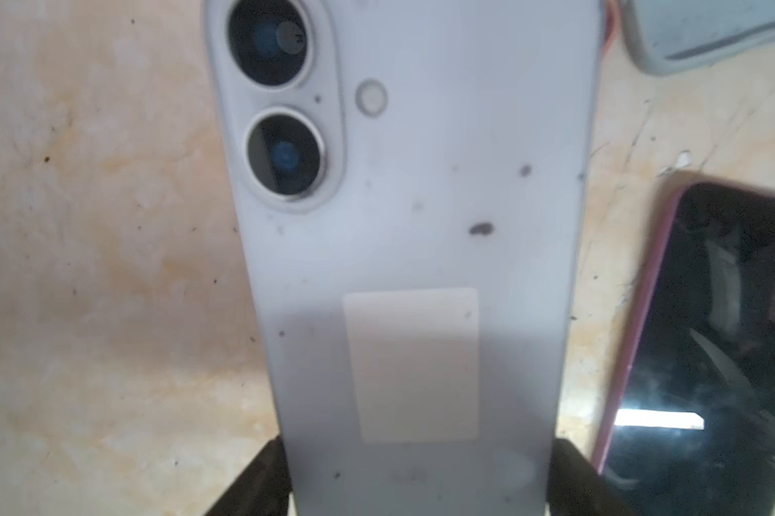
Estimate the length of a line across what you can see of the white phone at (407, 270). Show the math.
Physical span ≈ 6.9 cm
Edges: (247, 270), (575, 270)
Apparent span = 575 − 247 = 328 px
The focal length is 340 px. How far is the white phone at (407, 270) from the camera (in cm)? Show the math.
Distance from the camera = focal length × physical span / apparent span = 340 × 6.9 / 328 = 7.2 cm
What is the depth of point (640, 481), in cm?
14.6
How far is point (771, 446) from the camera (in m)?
0.141
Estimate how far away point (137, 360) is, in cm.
17.2
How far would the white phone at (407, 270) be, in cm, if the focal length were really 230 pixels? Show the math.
Distance from the camera = focal length × physical span / apparent span = 230 × 6.9 / 328 = 4.8 cm
